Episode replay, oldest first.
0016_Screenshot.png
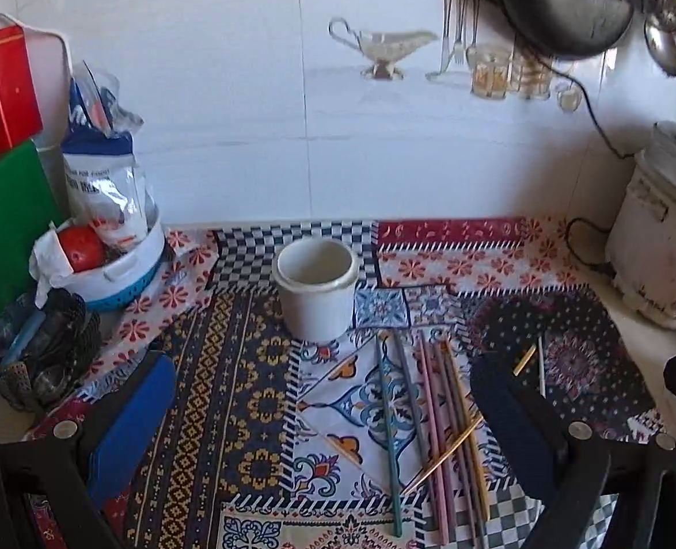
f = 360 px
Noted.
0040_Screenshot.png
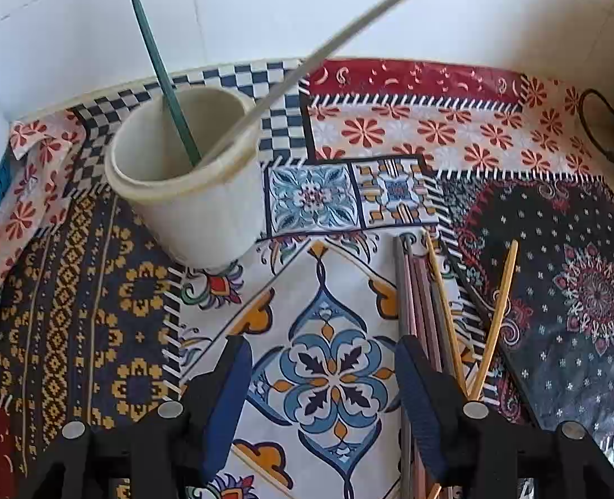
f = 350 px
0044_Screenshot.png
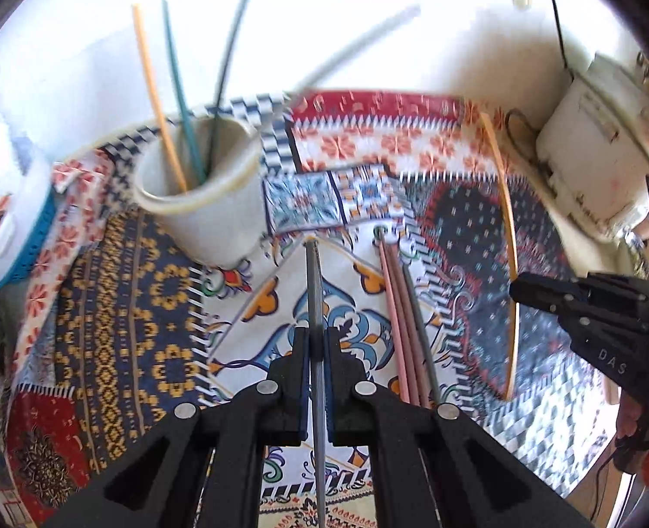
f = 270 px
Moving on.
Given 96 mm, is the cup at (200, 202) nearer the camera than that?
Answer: no
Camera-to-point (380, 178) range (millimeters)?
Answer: 267 mm
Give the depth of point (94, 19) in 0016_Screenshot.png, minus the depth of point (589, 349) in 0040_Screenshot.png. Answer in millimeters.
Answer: 104 mm
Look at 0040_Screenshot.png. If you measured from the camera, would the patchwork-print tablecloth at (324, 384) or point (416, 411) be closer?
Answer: point (416, 411)
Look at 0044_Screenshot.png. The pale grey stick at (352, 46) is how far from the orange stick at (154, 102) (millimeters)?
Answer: 215 mm
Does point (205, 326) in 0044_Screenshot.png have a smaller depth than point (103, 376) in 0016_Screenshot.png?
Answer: yes
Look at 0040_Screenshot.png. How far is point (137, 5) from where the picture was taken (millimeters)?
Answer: 155 mm
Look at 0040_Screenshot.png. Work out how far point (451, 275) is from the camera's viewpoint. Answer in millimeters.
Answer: 230 mm
